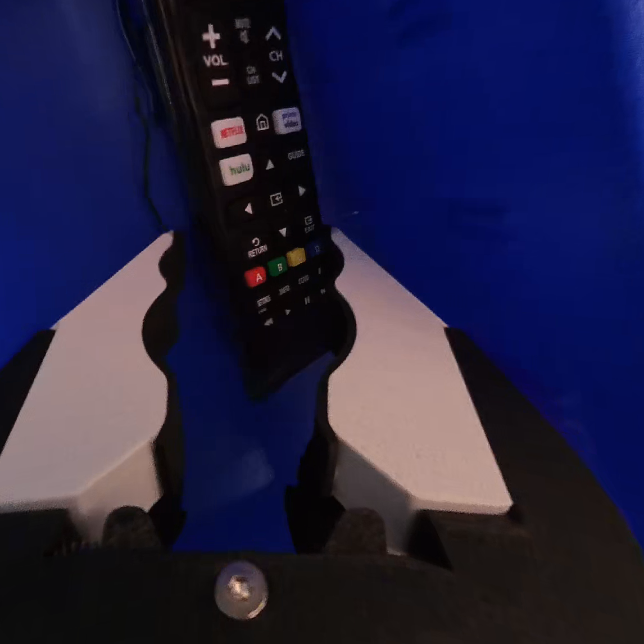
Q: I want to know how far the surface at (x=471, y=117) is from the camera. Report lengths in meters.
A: 0.094
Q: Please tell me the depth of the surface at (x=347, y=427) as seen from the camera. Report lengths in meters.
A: 0.076
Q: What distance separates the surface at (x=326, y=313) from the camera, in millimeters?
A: 152
